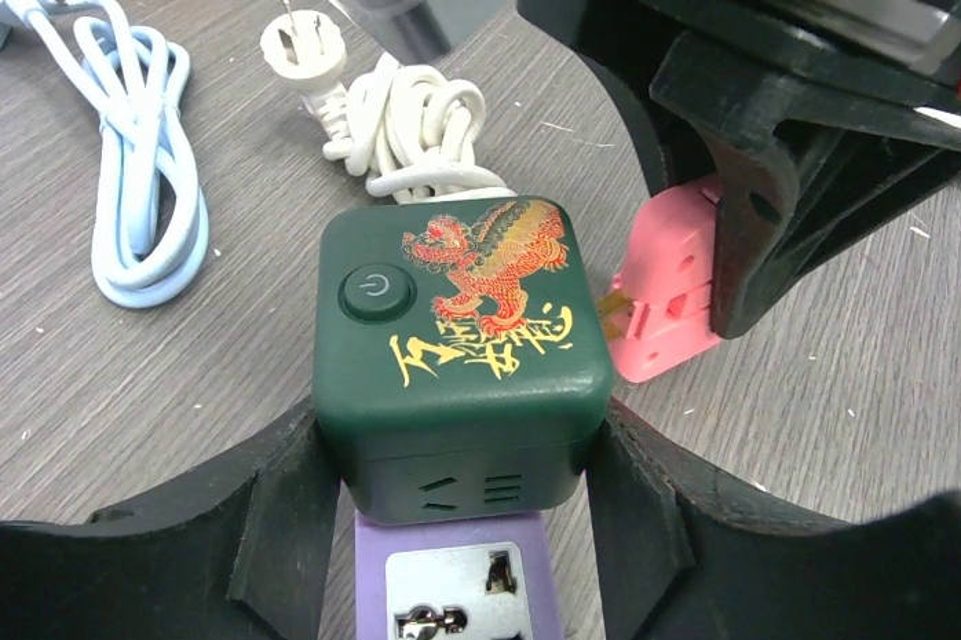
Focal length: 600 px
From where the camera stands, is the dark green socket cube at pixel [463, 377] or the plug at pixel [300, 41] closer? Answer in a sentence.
The dark green socket cube at pixel [463, 377] and the plug at pixel [300, 41] differ in depth, and the closer of them is the dark green socket cube.
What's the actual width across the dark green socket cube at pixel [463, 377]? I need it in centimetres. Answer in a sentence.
In reality, the dark green socket cube at pixel [463, 377] is 5.4 cm wide.
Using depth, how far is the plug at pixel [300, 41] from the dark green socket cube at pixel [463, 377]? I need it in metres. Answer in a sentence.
From the plug at pixel [300, 41] to the dark green socket cube at pixel [463, 377] it is 0.197 m.
